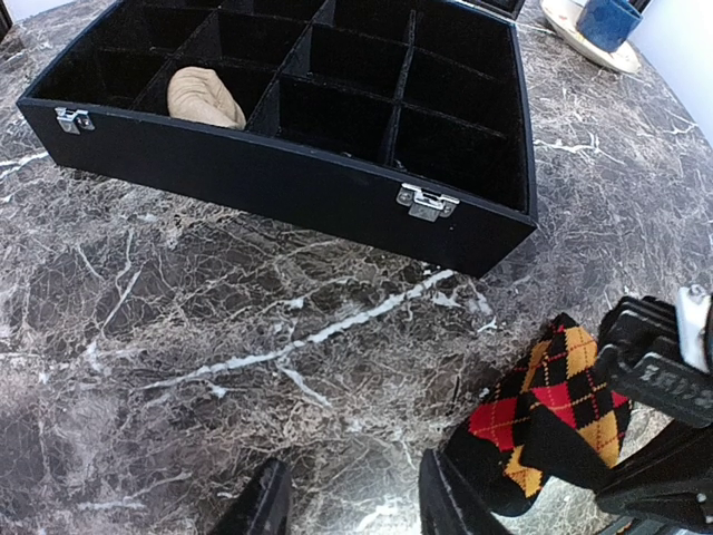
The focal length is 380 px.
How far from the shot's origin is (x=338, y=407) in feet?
0.697

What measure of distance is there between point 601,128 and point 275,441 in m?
0.463

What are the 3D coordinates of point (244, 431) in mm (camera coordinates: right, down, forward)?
(-58, 92, 199)

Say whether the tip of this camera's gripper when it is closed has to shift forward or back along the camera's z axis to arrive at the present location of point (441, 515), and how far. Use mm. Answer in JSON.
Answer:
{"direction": "back", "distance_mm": 24}

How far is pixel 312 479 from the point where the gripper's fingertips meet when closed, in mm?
125

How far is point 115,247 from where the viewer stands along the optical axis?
23.0cm

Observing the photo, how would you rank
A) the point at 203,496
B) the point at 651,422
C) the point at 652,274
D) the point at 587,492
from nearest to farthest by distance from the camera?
the point at 203,496 → the point at 587,492 → the point at 651,422 → the point at 652,274

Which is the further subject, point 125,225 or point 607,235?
point 607,235

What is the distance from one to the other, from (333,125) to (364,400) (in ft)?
0.624

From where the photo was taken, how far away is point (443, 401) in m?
0.221

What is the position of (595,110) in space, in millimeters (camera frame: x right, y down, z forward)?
(308, -196, 379)

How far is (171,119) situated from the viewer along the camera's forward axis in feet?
0.605

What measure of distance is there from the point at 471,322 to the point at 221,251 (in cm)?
17.2

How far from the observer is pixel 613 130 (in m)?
0.370

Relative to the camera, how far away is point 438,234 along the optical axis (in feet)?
0.729

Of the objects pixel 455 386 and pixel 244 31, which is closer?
pixel 455 386

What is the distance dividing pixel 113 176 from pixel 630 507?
0.386 meters

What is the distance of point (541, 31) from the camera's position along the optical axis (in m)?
0.443

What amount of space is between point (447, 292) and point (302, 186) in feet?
0.387

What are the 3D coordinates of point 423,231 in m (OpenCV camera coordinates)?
(0.045, -0.022, 0.223)

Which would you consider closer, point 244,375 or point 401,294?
point 244,375

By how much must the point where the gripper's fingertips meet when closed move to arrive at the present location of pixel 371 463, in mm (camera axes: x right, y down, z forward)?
(12, 60, 111)

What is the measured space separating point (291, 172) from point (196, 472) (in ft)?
0.580

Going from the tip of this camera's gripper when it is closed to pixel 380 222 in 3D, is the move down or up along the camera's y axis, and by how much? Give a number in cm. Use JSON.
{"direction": "up", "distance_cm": 8.0}

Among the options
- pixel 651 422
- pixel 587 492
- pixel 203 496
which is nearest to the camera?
pixel 203 496

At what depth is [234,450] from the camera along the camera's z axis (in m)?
0.194

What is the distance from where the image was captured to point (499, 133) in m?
0.244
